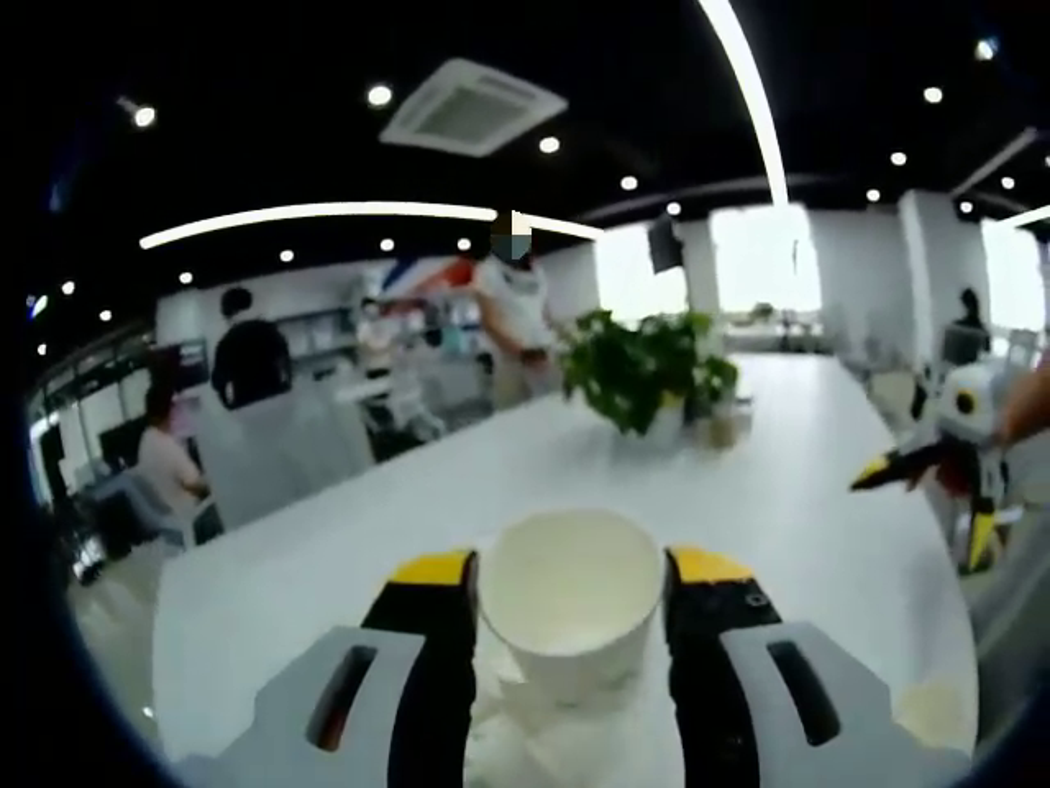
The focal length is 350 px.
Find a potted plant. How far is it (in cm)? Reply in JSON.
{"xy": [640, 373], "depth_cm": 62.3}
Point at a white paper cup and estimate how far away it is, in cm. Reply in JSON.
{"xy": [570, 581], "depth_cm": 10.0}
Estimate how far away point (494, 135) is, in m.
1.94
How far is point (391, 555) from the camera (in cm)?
46.5
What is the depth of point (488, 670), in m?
0.26
